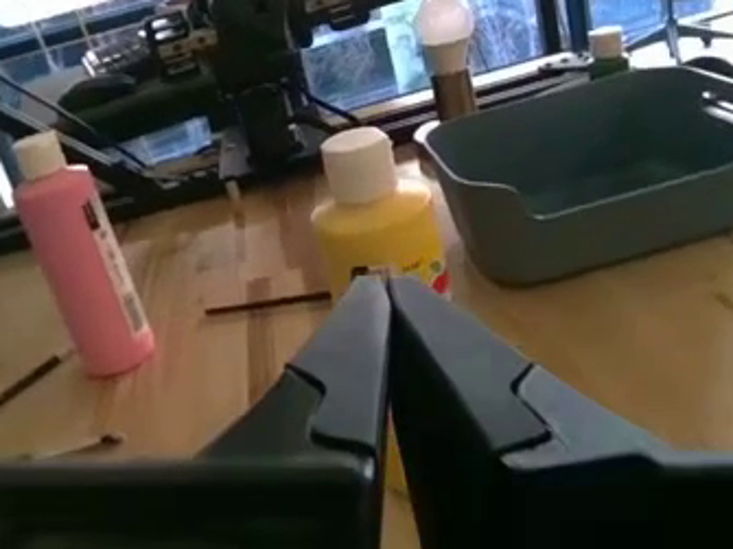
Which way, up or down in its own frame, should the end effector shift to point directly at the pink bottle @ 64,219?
down
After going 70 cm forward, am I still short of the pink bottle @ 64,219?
no
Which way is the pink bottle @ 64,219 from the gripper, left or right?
left
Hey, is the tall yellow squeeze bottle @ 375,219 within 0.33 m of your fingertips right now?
yes
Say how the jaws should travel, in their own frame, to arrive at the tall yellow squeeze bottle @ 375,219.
right 0.6 cm, then down 5.4 cm, then forward 15.0 cm
